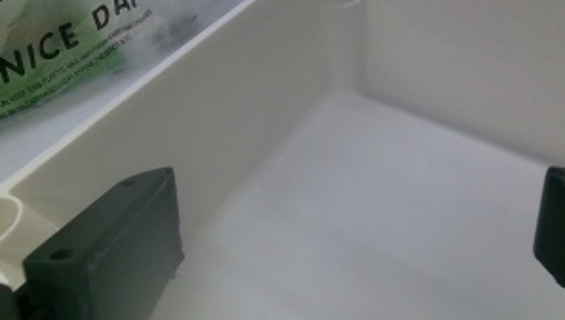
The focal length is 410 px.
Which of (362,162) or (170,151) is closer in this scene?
(170,151)

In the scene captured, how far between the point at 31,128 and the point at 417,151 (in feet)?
0.759

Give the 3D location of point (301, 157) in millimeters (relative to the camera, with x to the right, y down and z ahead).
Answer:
(11, -1, 221)

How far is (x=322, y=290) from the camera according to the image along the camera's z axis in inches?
6.92

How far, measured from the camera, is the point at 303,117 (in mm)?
233

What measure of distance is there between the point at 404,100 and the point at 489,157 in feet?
0.181

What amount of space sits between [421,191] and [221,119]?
0.101 m

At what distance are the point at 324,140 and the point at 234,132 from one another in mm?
55

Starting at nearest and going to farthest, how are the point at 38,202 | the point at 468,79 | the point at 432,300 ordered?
the point at 38,202
the point at 432,300
the point at 468,79

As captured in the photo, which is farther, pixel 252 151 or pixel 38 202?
pixel 252 151

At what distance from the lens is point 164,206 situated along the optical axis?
0.089 meters

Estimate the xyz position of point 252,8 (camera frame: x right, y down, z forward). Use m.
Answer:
(-0.012, -0.063, 0.173)

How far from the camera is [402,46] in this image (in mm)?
209

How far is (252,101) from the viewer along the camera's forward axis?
7.68 inches

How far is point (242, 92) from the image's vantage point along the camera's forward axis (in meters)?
0.188

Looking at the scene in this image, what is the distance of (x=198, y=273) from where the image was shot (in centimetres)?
18.9

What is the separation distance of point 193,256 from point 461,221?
0.411ft

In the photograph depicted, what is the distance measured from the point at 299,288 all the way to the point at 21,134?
0.199 m

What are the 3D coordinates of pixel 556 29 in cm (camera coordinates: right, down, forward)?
(11.2, -5.3, 15.8)

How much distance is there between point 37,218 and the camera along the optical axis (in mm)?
132

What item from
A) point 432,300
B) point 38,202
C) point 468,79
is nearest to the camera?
point 38,202

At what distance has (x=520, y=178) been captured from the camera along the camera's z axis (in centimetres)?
19.3

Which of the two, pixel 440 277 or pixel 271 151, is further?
pixel 271 151
